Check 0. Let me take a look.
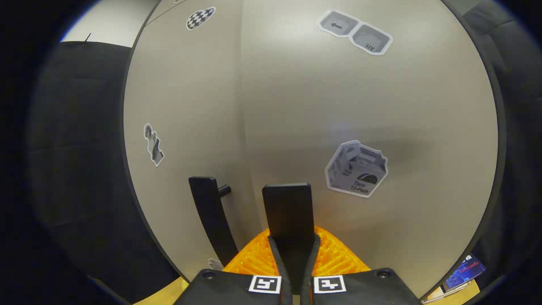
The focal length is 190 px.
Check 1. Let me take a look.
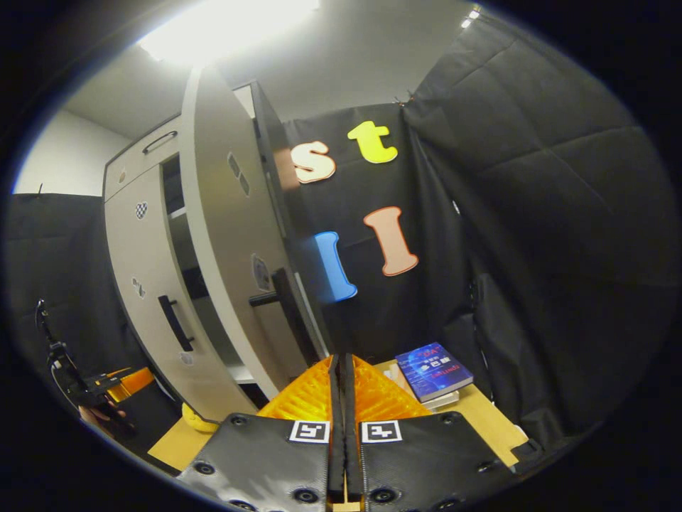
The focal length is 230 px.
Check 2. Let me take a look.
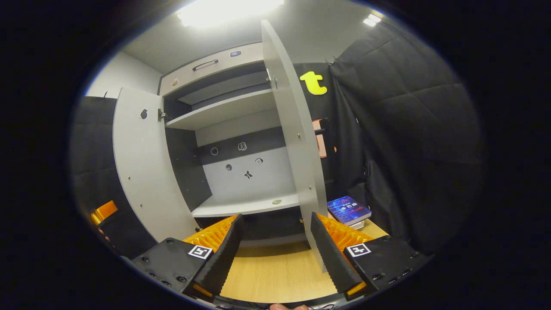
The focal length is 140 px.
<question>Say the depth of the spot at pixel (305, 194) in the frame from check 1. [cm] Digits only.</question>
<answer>92.5</answer>
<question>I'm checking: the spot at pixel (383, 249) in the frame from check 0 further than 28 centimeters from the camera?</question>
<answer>no</answer>
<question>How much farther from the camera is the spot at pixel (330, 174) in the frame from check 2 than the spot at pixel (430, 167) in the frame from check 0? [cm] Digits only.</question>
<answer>90.7</answer>
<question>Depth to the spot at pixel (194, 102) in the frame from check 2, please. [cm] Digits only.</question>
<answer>61.1</answer>
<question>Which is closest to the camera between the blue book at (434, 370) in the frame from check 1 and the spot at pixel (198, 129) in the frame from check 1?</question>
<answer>spot at pixel (198, 129) in the frame from check 1</answer>
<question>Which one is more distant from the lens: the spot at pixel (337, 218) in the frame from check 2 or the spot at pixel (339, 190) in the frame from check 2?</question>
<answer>spot at pixel (339, 190) in the frame from check 2</answer>
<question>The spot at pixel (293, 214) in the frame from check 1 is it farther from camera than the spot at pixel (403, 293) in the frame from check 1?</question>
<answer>no</answer>
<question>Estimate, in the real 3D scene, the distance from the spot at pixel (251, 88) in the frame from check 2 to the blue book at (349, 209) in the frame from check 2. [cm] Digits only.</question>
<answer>89.8</answer>
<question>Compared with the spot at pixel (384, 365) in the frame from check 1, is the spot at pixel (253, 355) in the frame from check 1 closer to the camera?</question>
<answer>yes</answer>
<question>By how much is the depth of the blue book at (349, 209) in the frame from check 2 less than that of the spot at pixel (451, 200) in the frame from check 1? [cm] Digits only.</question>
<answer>28.8</answer>
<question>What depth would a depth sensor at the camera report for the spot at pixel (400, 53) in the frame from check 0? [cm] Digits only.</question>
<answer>9.5</answer>
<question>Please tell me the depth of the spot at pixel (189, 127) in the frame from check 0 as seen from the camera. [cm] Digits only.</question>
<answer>17.5</answer>
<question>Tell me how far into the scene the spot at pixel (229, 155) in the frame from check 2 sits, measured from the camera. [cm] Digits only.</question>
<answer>72.5</answer>
